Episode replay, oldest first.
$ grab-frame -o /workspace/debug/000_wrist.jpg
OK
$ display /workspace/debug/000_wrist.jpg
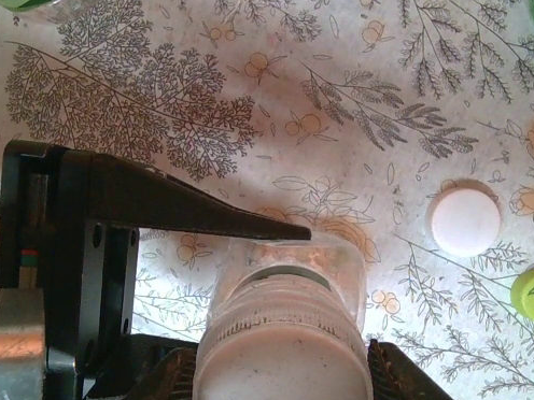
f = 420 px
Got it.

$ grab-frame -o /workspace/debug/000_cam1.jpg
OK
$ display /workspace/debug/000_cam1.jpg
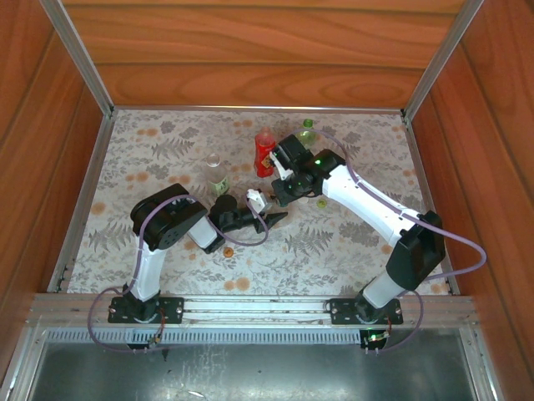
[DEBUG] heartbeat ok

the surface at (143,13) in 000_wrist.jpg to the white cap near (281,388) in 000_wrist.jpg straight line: 24.0cm.
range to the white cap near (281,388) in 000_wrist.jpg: 8.3cm.
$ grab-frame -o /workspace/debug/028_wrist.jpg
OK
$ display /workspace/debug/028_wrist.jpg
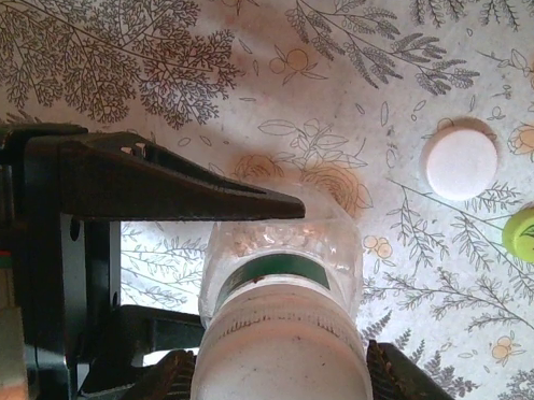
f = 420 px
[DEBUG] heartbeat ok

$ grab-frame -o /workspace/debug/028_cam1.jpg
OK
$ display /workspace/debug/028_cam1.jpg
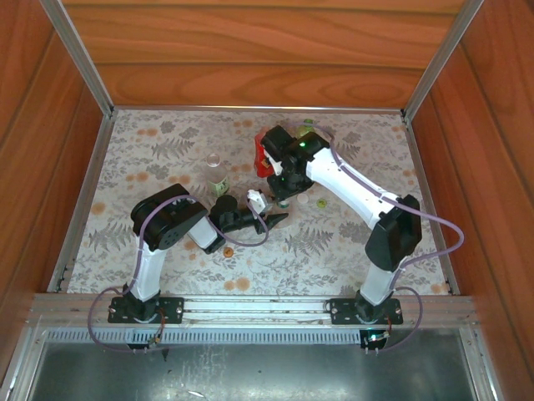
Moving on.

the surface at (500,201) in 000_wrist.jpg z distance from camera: 24.3cm.
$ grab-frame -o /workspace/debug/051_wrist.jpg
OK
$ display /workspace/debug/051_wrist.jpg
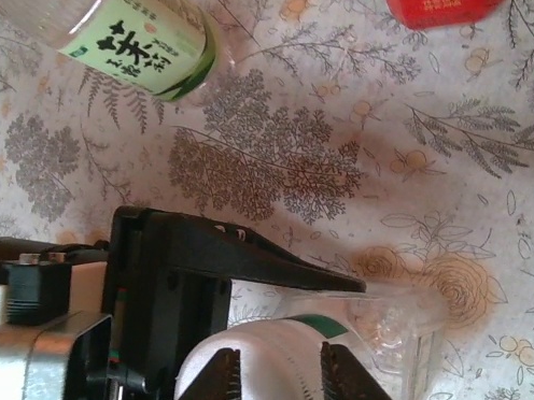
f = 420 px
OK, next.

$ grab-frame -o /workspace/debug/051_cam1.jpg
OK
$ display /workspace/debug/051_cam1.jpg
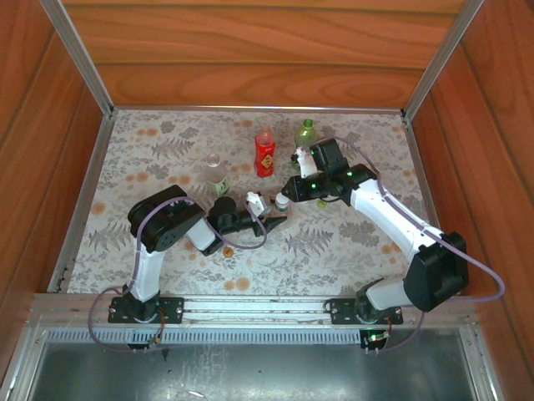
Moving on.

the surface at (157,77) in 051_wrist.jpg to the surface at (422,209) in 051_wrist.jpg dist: 17.9cm.
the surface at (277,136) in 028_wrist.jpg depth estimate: 23.5cm.
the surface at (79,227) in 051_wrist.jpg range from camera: 37.3cm.
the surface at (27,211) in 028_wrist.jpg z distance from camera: 11.7cm.
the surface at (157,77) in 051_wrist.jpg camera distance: 26.6cm.
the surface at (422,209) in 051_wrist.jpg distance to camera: 23.9cm.
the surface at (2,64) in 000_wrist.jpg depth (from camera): 26.0cm.
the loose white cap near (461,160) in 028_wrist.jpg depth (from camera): 22.4cm.
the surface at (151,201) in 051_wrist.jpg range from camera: 33.7cm.
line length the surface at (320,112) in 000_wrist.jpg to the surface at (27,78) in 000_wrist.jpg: 17.9cm.
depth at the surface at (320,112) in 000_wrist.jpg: 24.9cm.
